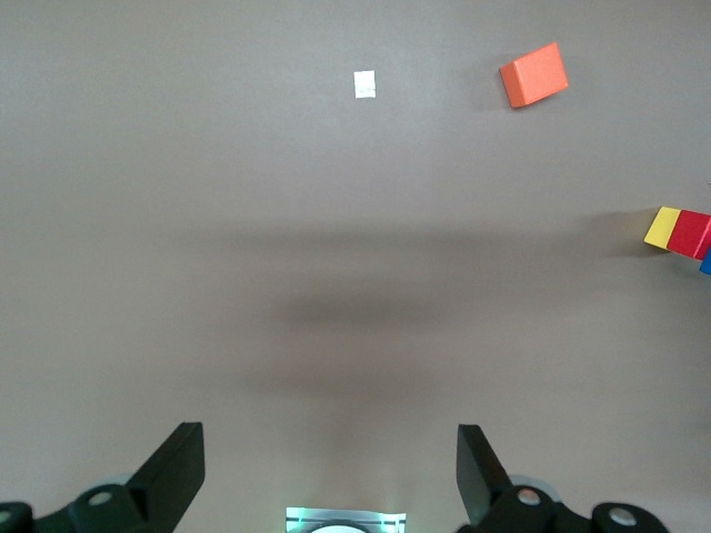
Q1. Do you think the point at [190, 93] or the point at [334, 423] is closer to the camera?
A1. The point at [190, 93].

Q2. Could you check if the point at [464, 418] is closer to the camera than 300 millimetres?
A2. No.

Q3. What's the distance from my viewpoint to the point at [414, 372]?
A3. 622 millimetres.

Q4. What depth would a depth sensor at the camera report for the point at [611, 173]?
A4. 536 millimetres.

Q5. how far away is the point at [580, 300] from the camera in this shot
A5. 587 millimetres.

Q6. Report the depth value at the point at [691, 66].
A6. 499 millimetres.

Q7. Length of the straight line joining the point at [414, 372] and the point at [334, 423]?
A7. 147 millimetres.

